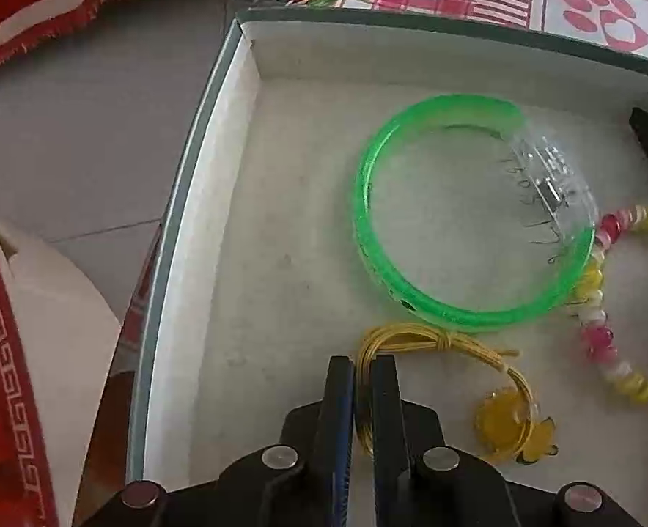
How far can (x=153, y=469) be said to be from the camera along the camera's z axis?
10.7 centimetres

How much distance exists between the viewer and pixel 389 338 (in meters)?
0.130

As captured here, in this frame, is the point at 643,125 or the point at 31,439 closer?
the point at 643,125

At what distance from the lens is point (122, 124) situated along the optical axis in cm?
80.9

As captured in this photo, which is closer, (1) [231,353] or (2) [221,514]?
(2) [221,514]

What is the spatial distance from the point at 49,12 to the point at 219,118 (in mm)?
991

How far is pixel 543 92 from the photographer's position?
137 millimetres

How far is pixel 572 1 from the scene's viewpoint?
16.5 cm

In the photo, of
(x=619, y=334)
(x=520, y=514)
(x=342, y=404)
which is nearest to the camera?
(x=520, y=514)

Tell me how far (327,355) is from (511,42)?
0.380 feet

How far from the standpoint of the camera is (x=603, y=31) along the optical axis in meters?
0.159

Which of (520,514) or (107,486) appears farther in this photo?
(107,486)

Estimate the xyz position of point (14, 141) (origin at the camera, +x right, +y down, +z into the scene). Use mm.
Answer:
(-727, -274, 844)

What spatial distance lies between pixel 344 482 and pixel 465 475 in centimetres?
2.2

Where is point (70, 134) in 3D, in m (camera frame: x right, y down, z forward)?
(-0.544, -0.266, 0.823)

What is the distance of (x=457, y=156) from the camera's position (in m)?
0.142

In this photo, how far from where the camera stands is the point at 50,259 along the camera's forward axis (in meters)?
0.559

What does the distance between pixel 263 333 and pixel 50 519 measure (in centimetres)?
38.5

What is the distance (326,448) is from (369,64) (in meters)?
0.121

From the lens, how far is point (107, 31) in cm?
86.9

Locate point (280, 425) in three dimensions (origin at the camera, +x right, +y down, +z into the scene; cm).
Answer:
(-1.4, 4.9, 13.0)

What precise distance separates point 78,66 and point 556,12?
1024mm

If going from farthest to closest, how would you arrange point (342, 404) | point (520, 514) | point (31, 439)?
point (31, 439)
point (342, 404)
point (520, 514)
